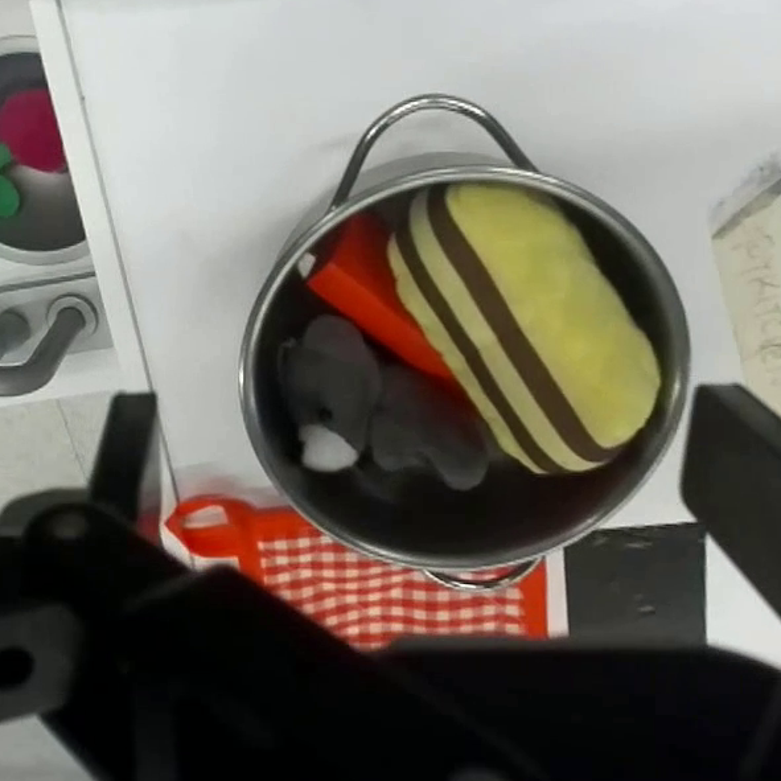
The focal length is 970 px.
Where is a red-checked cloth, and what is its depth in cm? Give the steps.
Location: (374, 599)
Edges: (185, 546), (546, 629)
Size in pixels = sqrt((546 - 185)^2 + (629 - 546)^2) = 370 px
True size ≈ 13.2 cm
Distance = focal length * true size / size in pixels = 970 * 13.2 / 370 = 34.6 cm
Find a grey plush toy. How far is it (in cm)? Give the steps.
Location: (368, 405)
Edges: (280, 361), (463, 490)
Size in pixels = sqrt((463 - 280)^2 + (490 - 361)^2) = 224 px
True size ≈ 6.7 cm
Distance = focal length * true size / size in pixels = 970 * 6.7 / 224 = 29.0 cm
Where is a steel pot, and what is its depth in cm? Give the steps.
Location: (439, 530)
Edges: (293, 237), (632, 494)
Size in pixels = sqrt((632 - 293)^2 + (494 - 237)^2) = 425 px
True size ≈ 12.2 cm
Distance = focal length * true size / size in pixels = 970 * 12.2 / 425 = 27.8 cm
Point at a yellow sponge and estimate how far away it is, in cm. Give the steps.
Location: (509, 295)
Edges: (436, 188), (616, 452)
Size in pixels = sqrt((616 - 436)^2 + (452 - 188)^2) = 320 px
True size ≈ 8.4 cm
Distance = focal length * true size / size in pixels = 970 * 8.4 / 320 = 25.5 cm
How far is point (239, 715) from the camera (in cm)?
8.2
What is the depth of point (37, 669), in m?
0.12
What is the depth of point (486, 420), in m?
0.28
